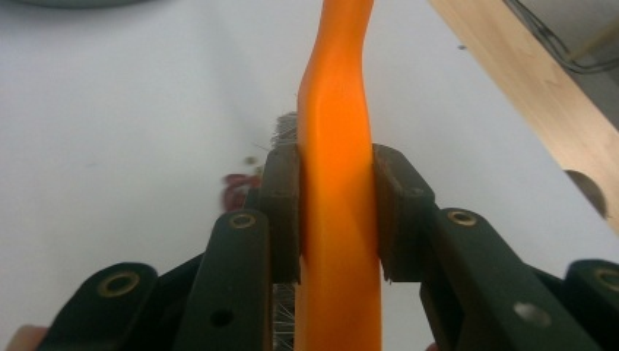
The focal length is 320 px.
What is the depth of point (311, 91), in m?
0.085
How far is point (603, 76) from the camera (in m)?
1.150
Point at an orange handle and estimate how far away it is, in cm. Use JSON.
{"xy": [337, 290], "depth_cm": 8.3}
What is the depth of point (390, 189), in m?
0.080
